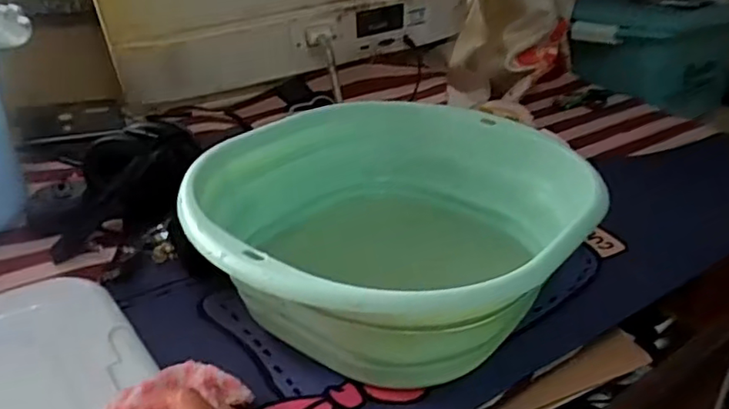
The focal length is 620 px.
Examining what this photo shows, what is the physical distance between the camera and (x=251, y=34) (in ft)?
2.700

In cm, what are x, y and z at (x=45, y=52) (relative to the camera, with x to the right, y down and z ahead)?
(-46.7, -22.3, 92.9)

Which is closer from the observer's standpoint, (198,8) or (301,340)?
(301,340)

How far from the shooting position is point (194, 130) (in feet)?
2.554

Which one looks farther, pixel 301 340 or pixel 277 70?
pixel 277 70

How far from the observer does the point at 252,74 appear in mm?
851

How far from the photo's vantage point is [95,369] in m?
0.471

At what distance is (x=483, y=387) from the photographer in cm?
47.9

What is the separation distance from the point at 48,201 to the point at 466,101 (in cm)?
59.9

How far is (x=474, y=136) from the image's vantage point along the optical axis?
625 millimetres

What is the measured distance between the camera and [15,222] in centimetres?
63.7

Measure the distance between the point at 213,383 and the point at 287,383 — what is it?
0.063 meters

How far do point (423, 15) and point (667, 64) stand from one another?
435 millimetres

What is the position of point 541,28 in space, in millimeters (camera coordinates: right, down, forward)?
(250, -248, 870)

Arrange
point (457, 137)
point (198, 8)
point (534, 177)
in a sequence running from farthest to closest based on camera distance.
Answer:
1. point (198, 8)
2. point (457, 137)
3. point (534, 177)

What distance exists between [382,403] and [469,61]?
2.094ft

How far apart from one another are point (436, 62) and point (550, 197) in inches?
25.08

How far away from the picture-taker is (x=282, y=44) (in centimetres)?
83.9

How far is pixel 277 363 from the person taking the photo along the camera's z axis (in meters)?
0.499

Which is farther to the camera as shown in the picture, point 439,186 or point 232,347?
point 439,186

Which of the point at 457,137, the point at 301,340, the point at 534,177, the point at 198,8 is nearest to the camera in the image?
the point at 301,340

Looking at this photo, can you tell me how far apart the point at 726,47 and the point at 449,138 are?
0.576 metres

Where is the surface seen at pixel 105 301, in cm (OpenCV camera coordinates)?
(-22.2, 8.4, 53.5)
